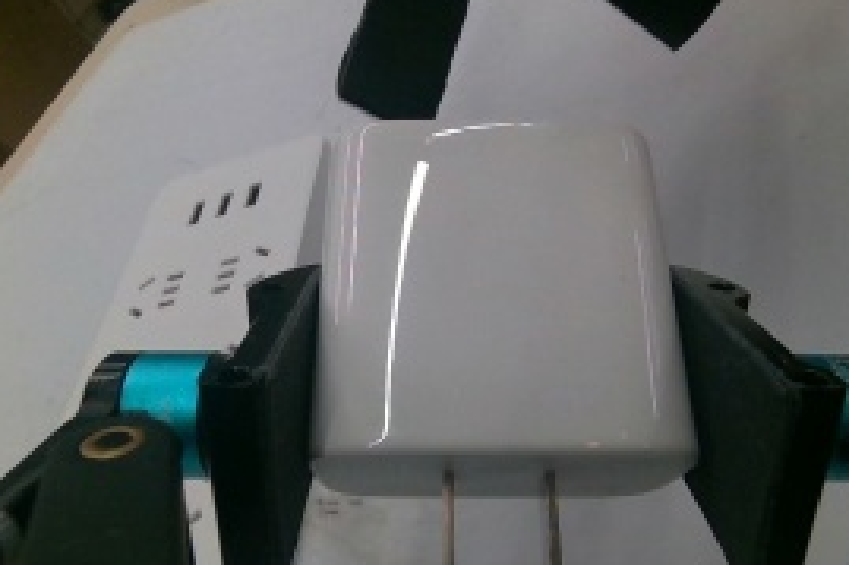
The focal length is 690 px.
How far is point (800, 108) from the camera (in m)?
0.222
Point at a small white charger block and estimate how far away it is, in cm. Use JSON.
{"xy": [500, 367], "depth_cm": 9.0}
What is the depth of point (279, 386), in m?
0.078
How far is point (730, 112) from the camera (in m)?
0.234
